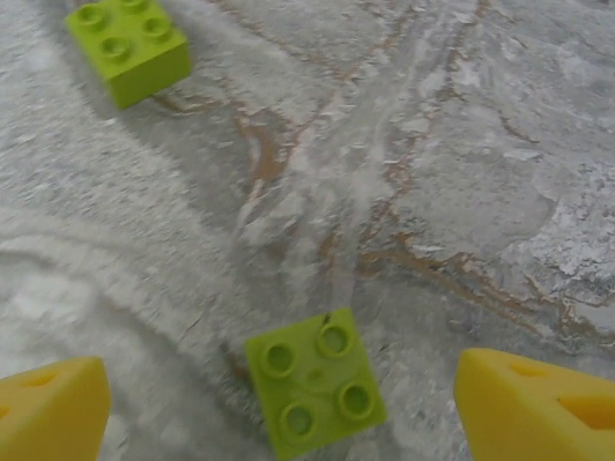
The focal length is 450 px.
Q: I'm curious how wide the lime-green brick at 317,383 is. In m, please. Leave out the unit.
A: 0.031
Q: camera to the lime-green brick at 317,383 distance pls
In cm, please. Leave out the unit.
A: 11.9
